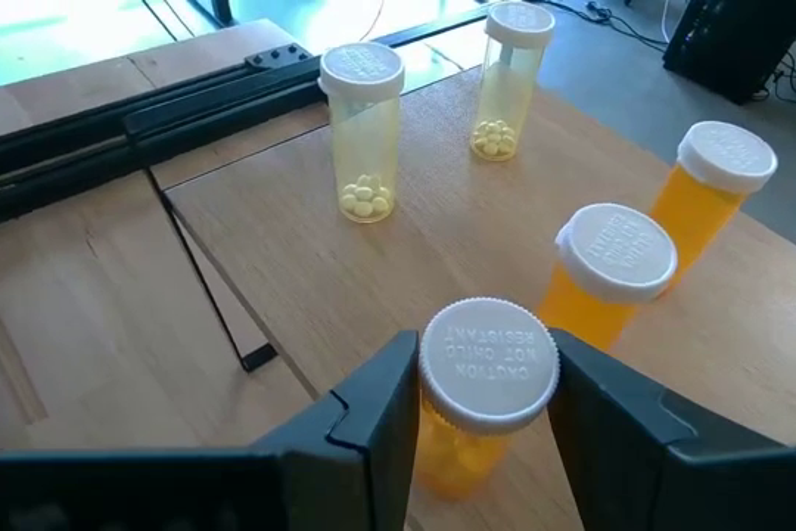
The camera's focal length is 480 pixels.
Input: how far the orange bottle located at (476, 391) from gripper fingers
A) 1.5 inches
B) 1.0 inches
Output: B
